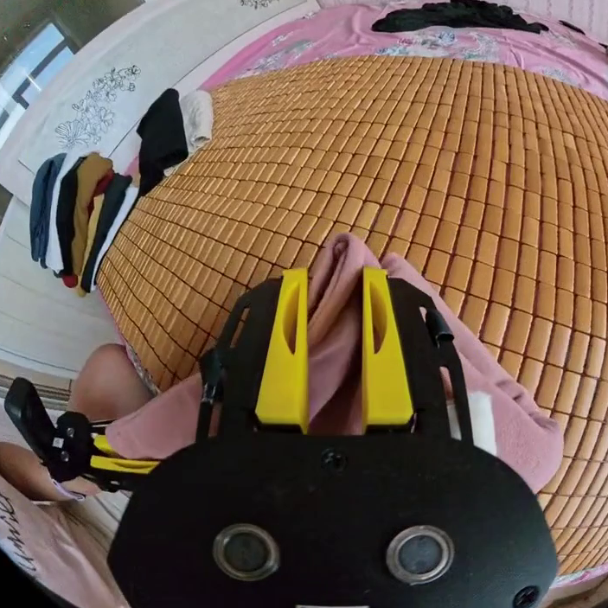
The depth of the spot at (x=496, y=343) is 17.4cm.
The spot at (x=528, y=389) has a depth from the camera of 14.9cm.
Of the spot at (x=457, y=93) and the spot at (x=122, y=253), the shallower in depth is the spot at (x=457, y=93).
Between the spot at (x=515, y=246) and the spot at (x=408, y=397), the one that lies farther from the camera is the spot at (x=515, y=246).
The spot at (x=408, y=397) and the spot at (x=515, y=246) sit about 23.7cm from each other.
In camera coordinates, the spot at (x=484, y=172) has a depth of 21.1cm.
